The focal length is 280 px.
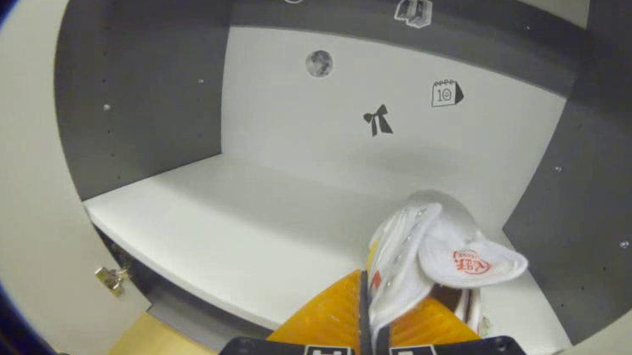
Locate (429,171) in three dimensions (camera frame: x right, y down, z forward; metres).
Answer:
(0.153, -0.009, 0.346)

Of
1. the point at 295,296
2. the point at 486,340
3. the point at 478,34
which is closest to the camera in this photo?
the point at 486,340

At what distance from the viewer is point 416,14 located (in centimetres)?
25.0

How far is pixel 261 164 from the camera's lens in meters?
0.44

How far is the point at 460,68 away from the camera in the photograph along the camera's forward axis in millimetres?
264

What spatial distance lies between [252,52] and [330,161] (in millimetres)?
218

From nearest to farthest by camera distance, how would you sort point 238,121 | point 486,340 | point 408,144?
point 486,340, point 408,144, point 238,121

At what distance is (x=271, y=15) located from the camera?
311mm

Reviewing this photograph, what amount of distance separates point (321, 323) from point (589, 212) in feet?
0.81

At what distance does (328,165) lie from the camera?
39.9cm

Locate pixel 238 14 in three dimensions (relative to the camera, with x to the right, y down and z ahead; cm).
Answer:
(-12.9, -26.7, 32.3)

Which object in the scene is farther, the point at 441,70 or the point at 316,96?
the point at 316,96

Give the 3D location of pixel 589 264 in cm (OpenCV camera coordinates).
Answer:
(21.6, 8.9, 12.4)

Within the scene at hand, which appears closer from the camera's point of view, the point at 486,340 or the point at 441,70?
the point at 486,340

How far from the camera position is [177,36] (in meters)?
0.26

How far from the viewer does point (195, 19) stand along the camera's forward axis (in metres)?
0.27

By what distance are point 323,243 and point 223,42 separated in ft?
1.12

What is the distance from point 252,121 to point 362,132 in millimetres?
174

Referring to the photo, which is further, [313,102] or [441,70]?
[313,102]

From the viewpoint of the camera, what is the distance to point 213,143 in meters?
0.43

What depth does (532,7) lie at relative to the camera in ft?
0.59

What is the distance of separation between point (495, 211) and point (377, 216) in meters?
0.18

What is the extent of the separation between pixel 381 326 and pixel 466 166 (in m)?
0.30
